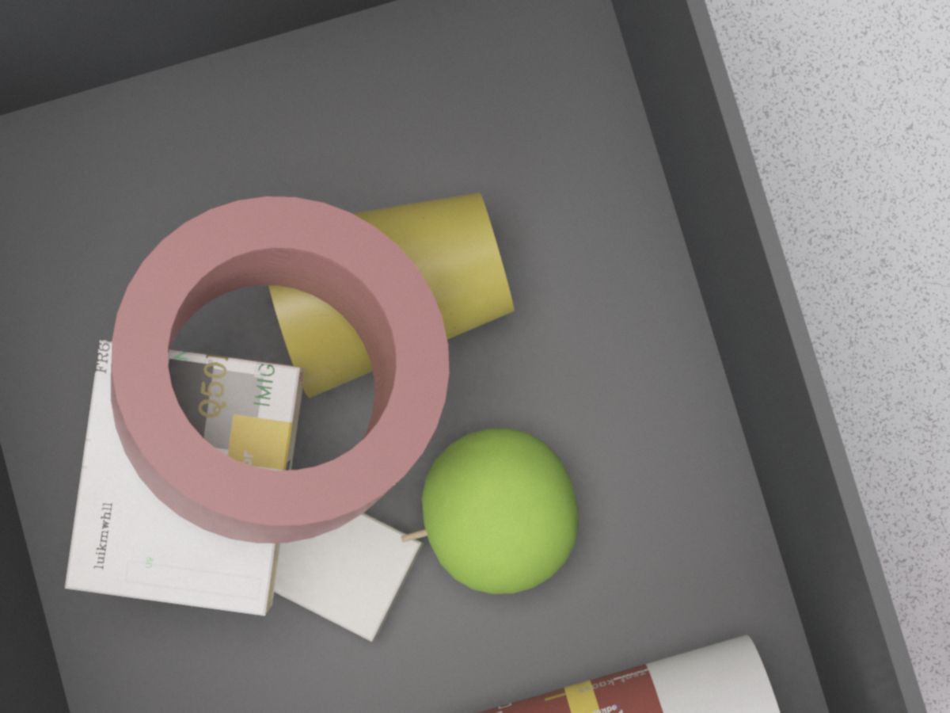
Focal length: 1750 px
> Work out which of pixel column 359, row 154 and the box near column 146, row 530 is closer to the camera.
The box near column 146, row 530
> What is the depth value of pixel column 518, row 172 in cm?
Around 71.6 cm
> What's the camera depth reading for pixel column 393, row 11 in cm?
Around 72.4 cm
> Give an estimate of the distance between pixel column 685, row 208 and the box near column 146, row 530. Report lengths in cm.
Around 23.9 cm
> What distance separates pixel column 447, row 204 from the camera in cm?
Around 66.5 cm
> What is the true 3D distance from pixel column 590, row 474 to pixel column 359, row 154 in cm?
Around 16.1 cm
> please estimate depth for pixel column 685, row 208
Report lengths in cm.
Around 68.1 cm
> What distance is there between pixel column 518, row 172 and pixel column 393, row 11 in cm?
Around 8.5 cm
